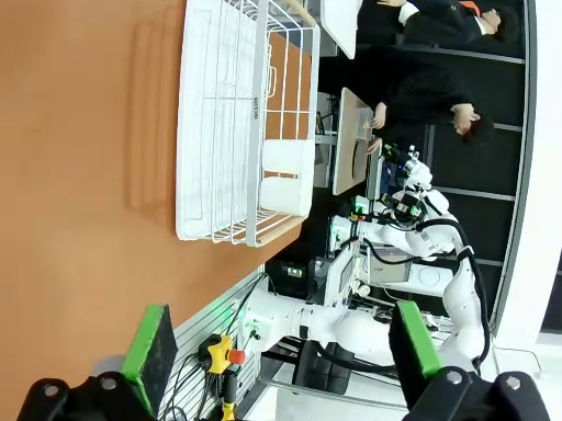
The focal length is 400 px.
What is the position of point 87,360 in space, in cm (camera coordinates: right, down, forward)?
(-25.4, 19.8, 45.7)

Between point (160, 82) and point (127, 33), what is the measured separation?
0.325 feet

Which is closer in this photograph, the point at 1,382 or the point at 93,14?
the point at 1,382

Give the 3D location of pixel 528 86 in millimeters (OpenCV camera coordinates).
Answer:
(3001, -1491, 4008)

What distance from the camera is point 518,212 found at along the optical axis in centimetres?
431.6

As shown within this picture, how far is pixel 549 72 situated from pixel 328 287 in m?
3.822

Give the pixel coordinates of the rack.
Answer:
(246, 109)

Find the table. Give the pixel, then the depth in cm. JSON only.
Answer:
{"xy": [37, 131], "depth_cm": 35.4}

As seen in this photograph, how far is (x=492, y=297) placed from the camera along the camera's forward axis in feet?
15.396

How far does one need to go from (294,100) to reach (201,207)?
0.544m

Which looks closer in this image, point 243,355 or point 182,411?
point 182,411

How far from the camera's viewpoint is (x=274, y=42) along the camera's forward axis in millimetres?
898

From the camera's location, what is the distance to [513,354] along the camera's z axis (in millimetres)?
4242

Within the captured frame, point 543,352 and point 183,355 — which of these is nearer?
point 183,355

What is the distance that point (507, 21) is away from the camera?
5.868ft

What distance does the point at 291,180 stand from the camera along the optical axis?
31.64 inches

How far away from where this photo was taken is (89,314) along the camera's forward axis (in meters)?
0.458

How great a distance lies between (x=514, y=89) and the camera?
4.130m

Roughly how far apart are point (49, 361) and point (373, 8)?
83.70 inches
